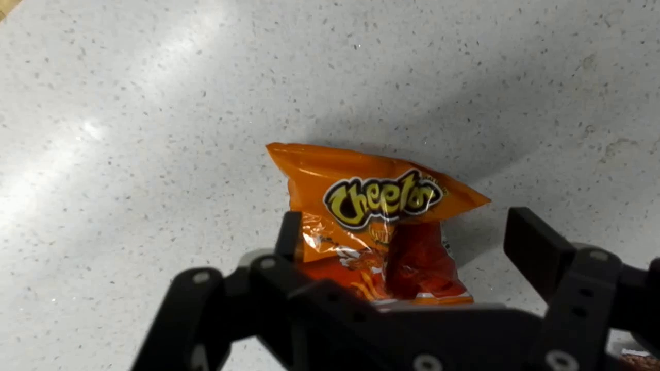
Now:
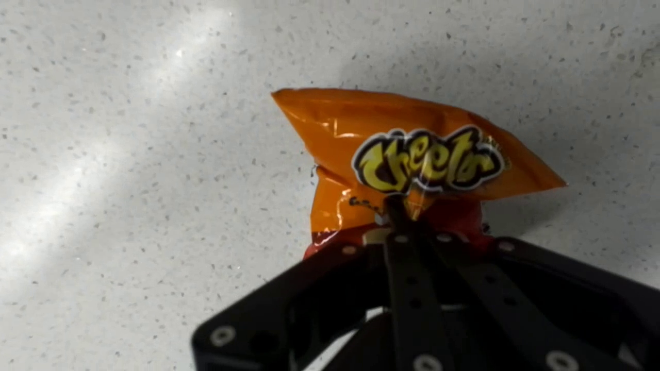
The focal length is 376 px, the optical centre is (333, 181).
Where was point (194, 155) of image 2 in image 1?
[261, 191]
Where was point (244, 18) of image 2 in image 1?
[317, 91]
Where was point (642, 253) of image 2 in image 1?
hidden
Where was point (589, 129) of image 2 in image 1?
[564, 197]
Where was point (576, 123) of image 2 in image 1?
[555, 191]
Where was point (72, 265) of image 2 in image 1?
[147, 270]
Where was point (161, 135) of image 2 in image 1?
[238, 173]
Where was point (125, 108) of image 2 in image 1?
[212, 150]
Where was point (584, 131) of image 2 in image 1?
[561, 198]
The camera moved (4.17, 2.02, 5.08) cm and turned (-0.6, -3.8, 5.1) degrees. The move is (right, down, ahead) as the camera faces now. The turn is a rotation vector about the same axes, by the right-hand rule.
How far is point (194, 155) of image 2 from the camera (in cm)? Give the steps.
In image 1: (261, 191)
Lens distortion: small
With the camera's turn undone = (261, 191) rotated by (0.6, 3.8, -5.1) degrees = (288, 192)
Shift in x = 288 - 194 = 94 px
Pixels from centre = 288 - 333 = -45 px
Depth = (focal length * move right - pixels from centre * move ahead) / shift = (376 * 4.17 - (-45) * 5.08) / 94 = (1567.92 - (-228.6)) / 94 = 1796.52 / 94 = 19.1 cm
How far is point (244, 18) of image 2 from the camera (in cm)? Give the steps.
In image 1: (317, 91)
Lens distortion: small
With the camera's turn undone = (317, 91) rotated by (0.6, 3.8, -5.1) degrees = (334, 88)
Shift in x = 334 - 244 = 90 px
Pixels from centre = 334 - 333 = 1 px
Depth = (focal length * move right - pixels from centre * move ahead) / shift = (376 * 4.17 - 1 * 5.08) / 90 = (1567.92 - 5.08) / 90 = 1562.84 / 90 = 17.4 cm
